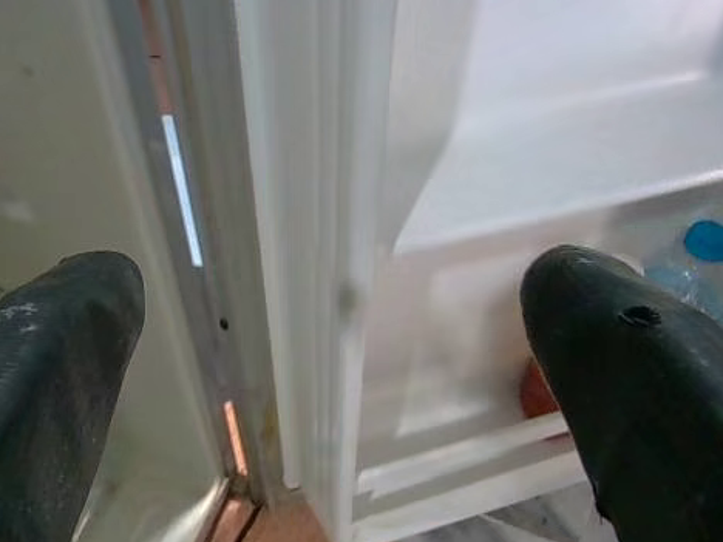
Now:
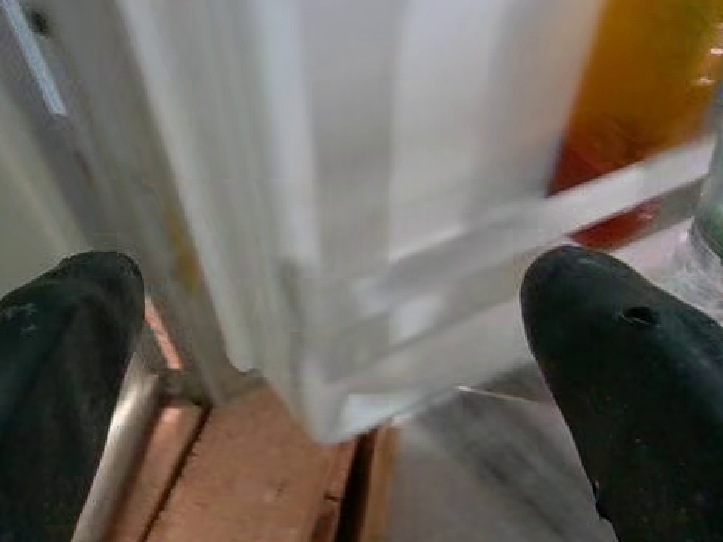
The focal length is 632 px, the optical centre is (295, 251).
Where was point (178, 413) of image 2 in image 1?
[238, 505]
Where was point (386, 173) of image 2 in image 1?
[402, 385]
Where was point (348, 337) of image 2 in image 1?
[364, 500]
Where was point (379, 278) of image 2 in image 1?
[386, 468]
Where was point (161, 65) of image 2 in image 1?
[282, 355]
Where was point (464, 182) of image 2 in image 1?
[454, 390]
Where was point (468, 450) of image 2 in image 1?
out of view
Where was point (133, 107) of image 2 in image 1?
[261, 363]
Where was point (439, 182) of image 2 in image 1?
[437, 390]
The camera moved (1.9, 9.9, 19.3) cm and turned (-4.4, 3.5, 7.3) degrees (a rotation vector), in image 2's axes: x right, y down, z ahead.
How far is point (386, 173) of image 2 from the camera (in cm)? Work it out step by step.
Match in image 1: (402, 385)
Lens distortion: small
Without the rotation = (402, 385) rotated by (4.4, -3.5, -7.3) degrees = (374, 322)
Disparity in y = 322 − 173 = 149 px
Pixels from centre = 322 − 251 = 71 px
Depth = (focal length × move down − pixels from centre × move ahead) / disparity = (632 × 9.9 − 71 × 19.3) / 149 = (6256.8 − 1370.3) / 149 = 4886.5 / 149 = 32.8 cm
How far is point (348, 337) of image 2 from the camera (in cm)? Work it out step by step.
Match in image 1: (364, 500)
Lens distortion: small
Without the rotation = (364, 500) rotated by (4.4, -3.5, -7.3) degrees = (351, 436)
Disparity in y = 436 − 337 = 99 px
Pixels from centre = 436 − 251 = 185 px
Depth = (focal length × move down − pixels from centre × move ahead) / disparity = (632 × 9.9 − 185 × 19.3) / 99 = (6256.8 − 3570.5) / 99 = 2686.3 / 99 = 27.1 cm
